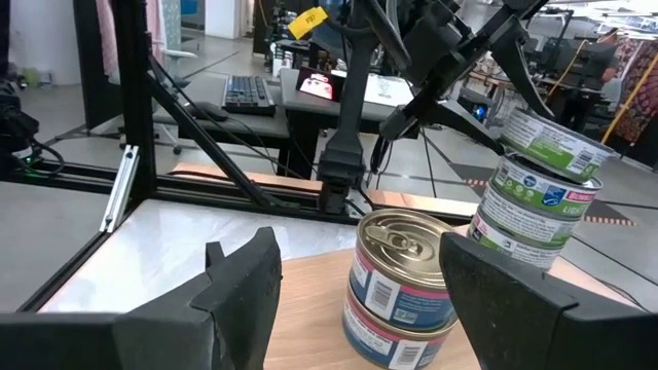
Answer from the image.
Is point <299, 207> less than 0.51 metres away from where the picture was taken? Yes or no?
No.
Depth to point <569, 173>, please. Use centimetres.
27.3 centimetres.
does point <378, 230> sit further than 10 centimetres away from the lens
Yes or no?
Yes.
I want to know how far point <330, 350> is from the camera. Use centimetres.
24.7 centimetres.
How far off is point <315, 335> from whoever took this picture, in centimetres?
25.6 centimetres.
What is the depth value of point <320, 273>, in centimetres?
31.3 centimetres.
